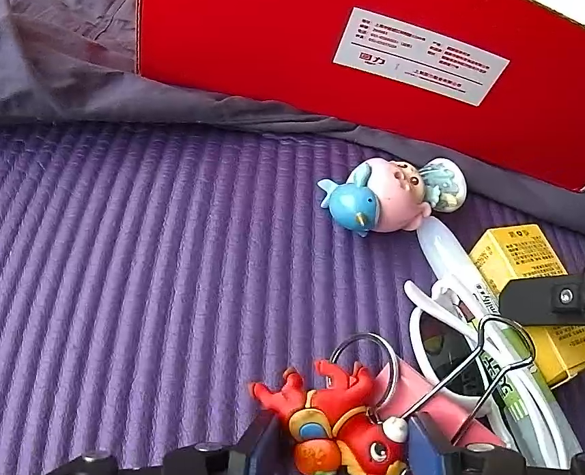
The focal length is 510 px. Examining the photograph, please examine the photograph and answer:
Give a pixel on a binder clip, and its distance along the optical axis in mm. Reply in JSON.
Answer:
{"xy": [485, 364], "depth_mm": 175}

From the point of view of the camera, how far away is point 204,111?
0.241 meters

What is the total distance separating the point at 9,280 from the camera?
0.597 ft

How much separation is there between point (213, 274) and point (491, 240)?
11.7cm

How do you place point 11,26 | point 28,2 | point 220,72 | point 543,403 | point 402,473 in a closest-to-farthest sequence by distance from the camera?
point 402,473 < point 543,403 < point 11,26 < point 220,72 < point 28,2

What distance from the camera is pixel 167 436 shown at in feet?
0.517

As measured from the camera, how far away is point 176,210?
21.9 cm

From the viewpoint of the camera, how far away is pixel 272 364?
18.2 cm

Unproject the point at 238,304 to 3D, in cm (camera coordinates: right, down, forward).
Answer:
(-2.1, 2.5, 19.6)

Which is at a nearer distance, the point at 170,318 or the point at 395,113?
the point at 170,318

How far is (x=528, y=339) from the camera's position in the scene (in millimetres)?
182

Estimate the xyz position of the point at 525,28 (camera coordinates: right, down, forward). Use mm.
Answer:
(105, -101, 206)

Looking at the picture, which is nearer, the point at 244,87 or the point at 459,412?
the point at 459,412

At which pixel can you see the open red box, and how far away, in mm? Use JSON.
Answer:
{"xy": [389, 44], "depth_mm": 229}

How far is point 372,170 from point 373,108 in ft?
0.214

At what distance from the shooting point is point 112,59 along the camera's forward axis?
0.845 feet

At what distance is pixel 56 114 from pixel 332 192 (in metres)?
0.134

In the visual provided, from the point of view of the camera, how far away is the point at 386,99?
0.849 ft

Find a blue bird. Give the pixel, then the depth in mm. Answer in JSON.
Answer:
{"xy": [383, 197], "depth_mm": 211}

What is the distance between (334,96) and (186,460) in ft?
0.690
